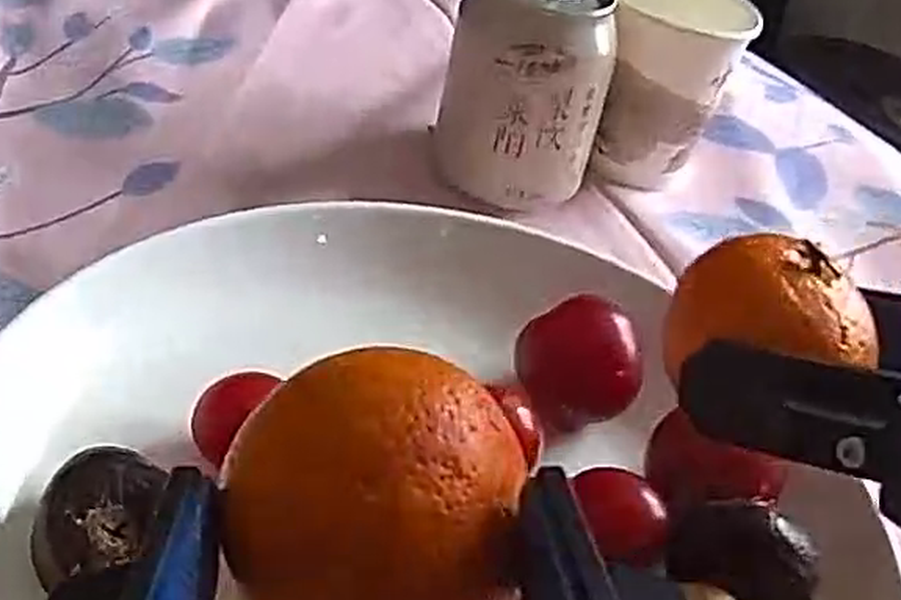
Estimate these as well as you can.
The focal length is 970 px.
Q: Dragging both straight at the camera, does the dark brown wrinkled fruit at (94,509) reach it after the paper cup?
A: no
Q: If a line-scan sensor read this frame column by column starting from the right edge, which would it capture first, the dark brown wrinkled fruit at (94,509) or the small round red fruit at (582,367)?
A: the small round red fruit
Q: Suppose the image were accidentally flipped horizontally. Would the paper cup then show up to the left or right of the dark brown wrinkled fruit at (94,509)?
A: left
Q: Suppose a sheet of paper hides the photo's left half. Would most of the paper cup be hidden?
A: no
